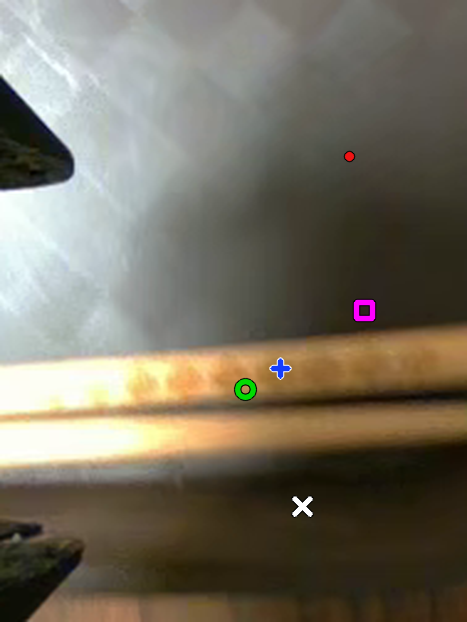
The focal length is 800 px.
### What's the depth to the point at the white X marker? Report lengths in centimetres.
12.4 centimeters

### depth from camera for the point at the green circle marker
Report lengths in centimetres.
11.9 centimeters

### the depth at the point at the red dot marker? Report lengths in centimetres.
12.6 centimeters

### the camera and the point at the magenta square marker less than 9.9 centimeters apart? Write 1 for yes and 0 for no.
0

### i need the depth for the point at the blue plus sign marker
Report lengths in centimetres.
11.8 centimeters

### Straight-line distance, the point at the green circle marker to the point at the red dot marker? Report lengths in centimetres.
4.0 centimeters

